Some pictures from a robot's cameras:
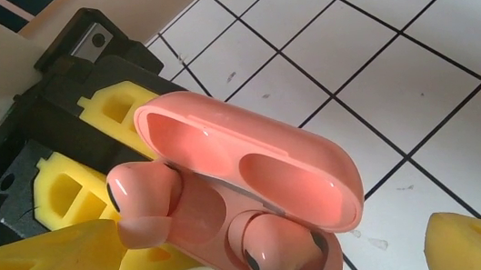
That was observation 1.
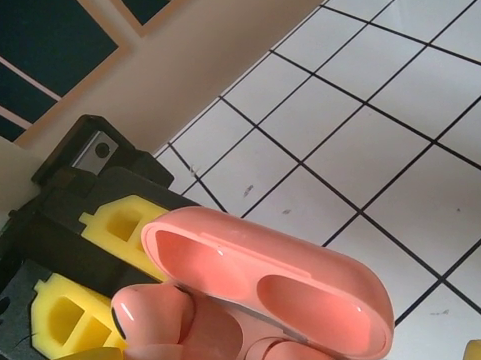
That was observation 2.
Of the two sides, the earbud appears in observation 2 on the left.
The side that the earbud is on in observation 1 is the left.
